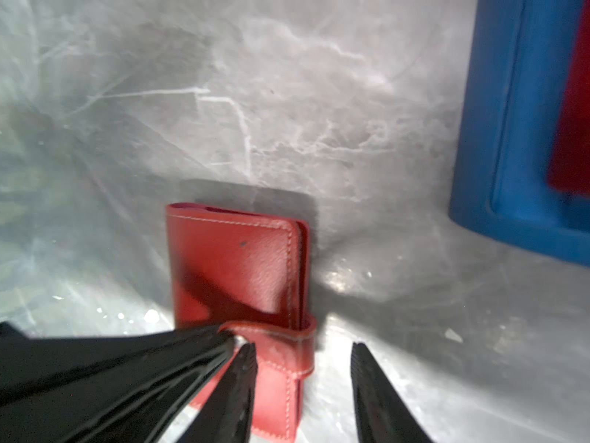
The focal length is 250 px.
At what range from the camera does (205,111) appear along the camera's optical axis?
123 mm

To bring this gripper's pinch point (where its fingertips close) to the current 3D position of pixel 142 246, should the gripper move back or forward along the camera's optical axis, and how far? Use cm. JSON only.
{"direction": "forward", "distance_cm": 6.8}

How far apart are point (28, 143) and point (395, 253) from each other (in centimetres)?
28.3

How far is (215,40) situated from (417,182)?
10.7cm

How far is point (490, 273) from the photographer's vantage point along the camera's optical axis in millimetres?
85

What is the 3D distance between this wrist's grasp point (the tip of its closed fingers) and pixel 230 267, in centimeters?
4.3

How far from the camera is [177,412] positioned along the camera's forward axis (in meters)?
0.10

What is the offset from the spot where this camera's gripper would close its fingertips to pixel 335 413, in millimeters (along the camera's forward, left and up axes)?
(27, -18, -40)

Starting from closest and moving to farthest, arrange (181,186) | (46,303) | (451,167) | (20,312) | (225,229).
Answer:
1. (451,167)
2. (225,229)
3. (181,186)
4. (46,303)
5. (20,312)

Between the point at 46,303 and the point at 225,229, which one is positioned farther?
the point at 46,303

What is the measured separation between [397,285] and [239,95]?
0.10 metres

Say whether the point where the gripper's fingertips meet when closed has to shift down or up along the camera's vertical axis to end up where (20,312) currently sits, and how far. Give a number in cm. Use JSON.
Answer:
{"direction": "down", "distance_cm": 4.1}

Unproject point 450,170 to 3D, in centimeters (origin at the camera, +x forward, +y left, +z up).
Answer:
(8.4, -5.4, 1.7)

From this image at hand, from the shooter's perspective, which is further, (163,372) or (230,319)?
(230,319)

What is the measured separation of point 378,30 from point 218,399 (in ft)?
0.40

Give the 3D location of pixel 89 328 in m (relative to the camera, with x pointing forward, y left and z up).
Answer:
(0.215, 0.172, -0.083)

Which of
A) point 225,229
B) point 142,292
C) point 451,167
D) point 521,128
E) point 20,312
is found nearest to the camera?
point 521,128

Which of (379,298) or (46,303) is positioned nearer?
(379,298)

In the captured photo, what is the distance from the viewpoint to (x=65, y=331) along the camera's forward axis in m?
0.24

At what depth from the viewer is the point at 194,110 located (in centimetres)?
12.6

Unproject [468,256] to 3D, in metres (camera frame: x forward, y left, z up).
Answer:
(0.086, -0.061, -0.011)

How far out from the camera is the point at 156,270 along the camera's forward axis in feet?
0.53

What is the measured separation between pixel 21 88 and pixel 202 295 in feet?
0.73

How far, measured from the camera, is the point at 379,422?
6.2 cm

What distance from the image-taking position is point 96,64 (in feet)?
0.50

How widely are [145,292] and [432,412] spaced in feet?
0.57

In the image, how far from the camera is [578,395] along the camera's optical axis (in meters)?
0.08
